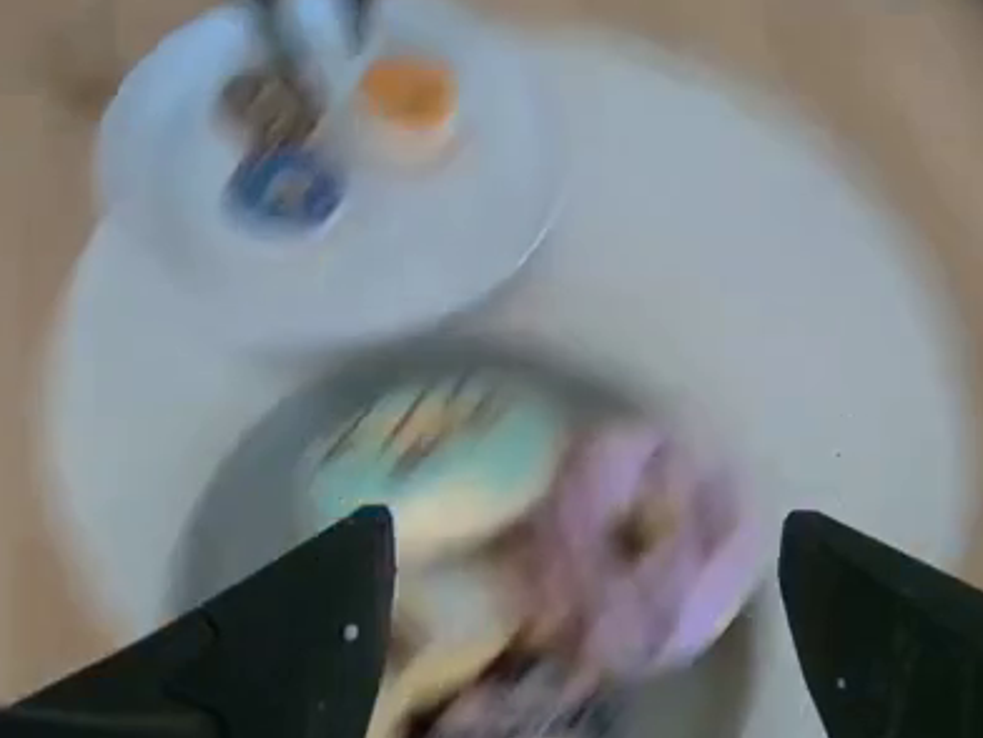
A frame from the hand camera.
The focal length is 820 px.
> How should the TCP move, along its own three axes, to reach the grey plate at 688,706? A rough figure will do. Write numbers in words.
Right: forty-four millimetres, down: one hundred twenty millimetres, forward: one hundred sixteen millimetres.
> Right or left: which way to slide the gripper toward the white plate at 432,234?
Left.
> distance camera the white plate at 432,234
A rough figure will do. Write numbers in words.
Three hundred forty-seven millimetres.
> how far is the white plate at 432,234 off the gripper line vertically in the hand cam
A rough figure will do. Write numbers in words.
Up: ten millimetres.
